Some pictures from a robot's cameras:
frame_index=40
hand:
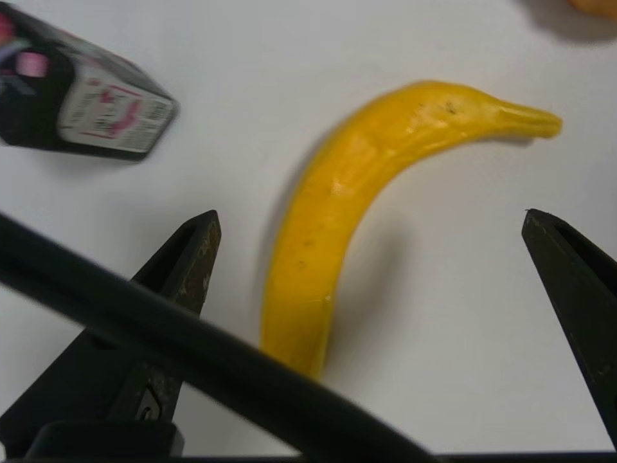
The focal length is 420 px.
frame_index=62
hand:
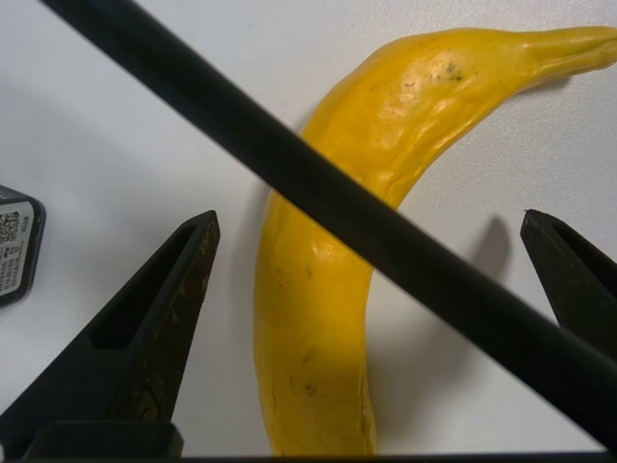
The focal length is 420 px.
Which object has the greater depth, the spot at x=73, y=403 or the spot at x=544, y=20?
the spot at x=544, y=20
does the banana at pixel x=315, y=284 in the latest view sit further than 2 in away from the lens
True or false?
true
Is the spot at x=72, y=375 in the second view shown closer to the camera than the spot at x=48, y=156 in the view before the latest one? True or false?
true
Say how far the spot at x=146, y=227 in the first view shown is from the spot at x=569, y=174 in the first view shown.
8.9 in
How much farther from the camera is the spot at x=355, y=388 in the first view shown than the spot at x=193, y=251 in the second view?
4.6 in
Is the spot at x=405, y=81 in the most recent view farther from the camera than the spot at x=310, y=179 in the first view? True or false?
false
